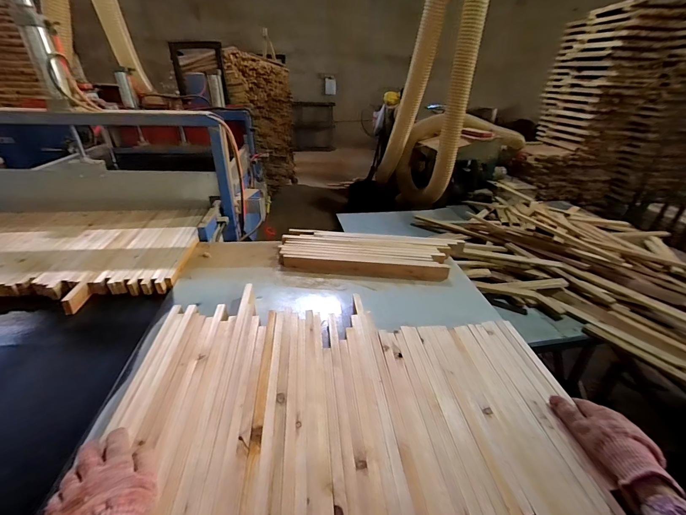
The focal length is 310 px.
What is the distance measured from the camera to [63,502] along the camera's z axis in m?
0.359

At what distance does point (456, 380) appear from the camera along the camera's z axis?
56.2 centimetres

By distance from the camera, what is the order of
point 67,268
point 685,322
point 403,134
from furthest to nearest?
point 403,134 > point 685,322 > point 67,268

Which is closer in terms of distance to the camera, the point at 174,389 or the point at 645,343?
the point at 174,389

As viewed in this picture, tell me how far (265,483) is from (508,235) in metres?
1.642

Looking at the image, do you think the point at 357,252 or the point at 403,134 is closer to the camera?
the point at 357,252

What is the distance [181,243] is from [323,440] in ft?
2.574

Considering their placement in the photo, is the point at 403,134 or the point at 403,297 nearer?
the point at 403,297

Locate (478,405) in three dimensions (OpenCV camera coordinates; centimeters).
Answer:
(23.0, 25.2, 52.1)

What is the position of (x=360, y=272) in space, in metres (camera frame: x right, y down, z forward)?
(0.054, 0.047, 0.960)

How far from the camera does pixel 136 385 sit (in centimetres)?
52.7

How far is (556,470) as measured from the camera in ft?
1.447

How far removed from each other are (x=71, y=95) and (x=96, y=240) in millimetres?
487

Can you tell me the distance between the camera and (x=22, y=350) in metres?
0.652

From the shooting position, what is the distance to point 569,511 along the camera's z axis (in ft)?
1.306

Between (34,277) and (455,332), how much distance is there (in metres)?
1.074

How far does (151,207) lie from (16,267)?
18.60 inches

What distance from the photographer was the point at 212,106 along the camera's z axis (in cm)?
200.2

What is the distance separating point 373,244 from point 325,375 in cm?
52.8

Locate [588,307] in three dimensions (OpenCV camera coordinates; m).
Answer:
(1.006, 0.203, 1.253)

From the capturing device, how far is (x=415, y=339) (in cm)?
64.9

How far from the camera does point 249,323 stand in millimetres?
668

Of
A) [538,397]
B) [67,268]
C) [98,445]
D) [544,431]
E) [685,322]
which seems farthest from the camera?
[685,322]
